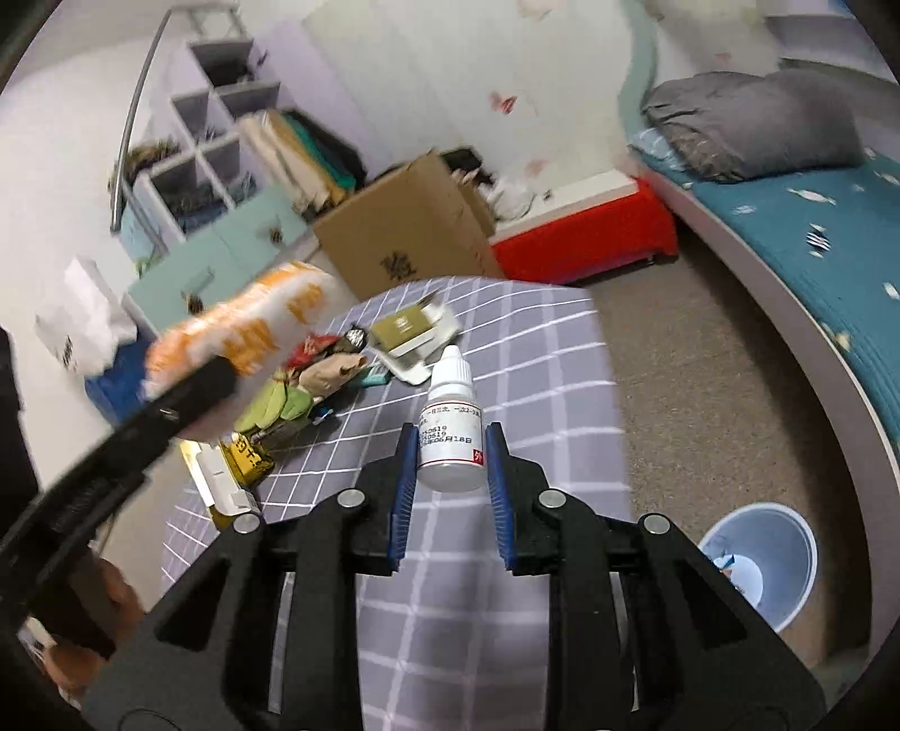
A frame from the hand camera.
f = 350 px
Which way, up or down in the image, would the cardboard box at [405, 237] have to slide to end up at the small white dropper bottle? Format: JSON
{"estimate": "down"}
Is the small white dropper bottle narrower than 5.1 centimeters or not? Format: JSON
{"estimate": true}
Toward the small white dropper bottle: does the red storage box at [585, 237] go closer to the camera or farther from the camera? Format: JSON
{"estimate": "closer"}
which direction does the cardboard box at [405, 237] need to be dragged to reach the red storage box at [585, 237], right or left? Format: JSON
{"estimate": "right"}
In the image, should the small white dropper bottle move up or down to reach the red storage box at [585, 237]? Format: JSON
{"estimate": "up"}
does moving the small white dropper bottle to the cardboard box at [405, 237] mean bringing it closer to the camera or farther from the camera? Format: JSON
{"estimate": "farther"}
